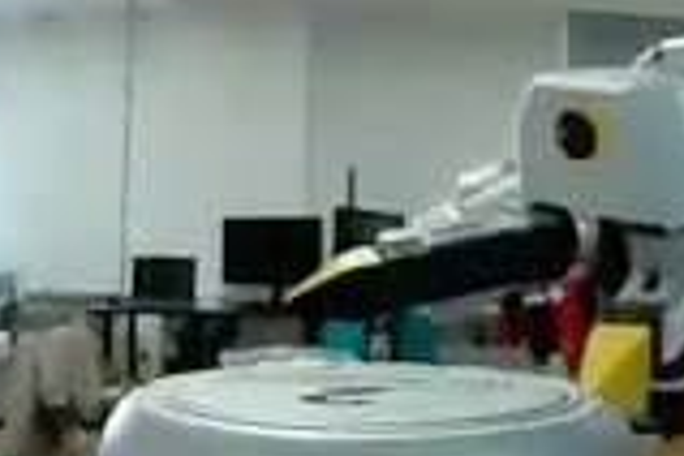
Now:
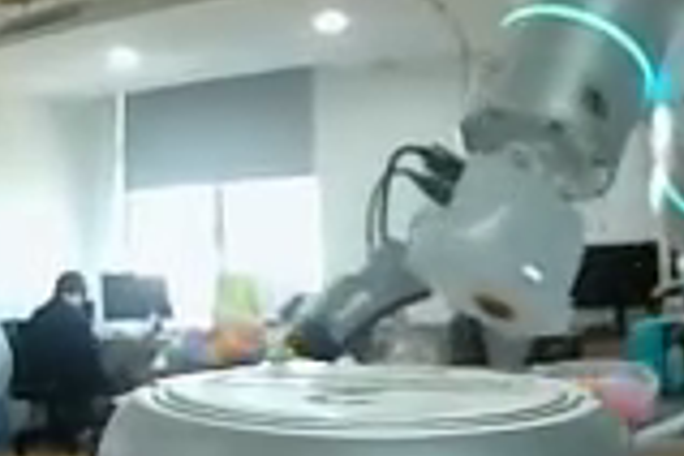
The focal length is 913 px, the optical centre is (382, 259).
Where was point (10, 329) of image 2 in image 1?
out of view
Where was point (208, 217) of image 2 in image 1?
out of view
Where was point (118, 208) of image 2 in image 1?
out of view
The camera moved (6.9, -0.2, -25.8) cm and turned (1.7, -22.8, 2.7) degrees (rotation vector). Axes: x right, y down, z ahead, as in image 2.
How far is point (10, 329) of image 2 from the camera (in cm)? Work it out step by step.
In image 1: out of view, so can't triangulate
Depth ≈ 536.3 cm
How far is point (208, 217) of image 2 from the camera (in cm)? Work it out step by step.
In image 1: out of view, so can't triangulate
Depth ≈ 554.6 cm
